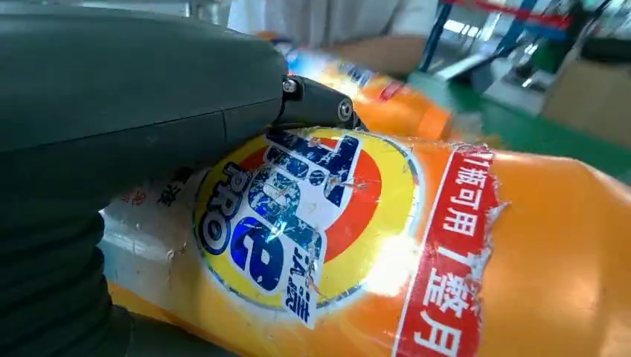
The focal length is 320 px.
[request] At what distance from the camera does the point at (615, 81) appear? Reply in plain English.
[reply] Measured from the camera, the point at (615, 81) is 53.1 centimetres away.
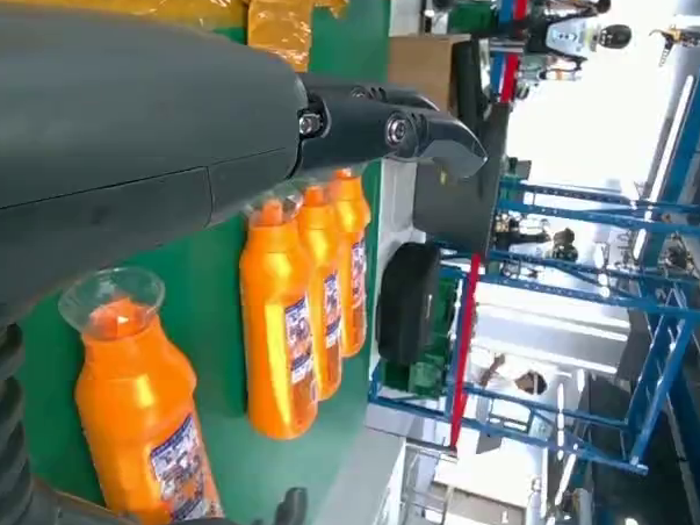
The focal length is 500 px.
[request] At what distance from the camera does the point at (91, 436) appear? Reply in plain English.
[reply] Measured from the camera, the point at (91, 436) is 33.3 centimetres away.
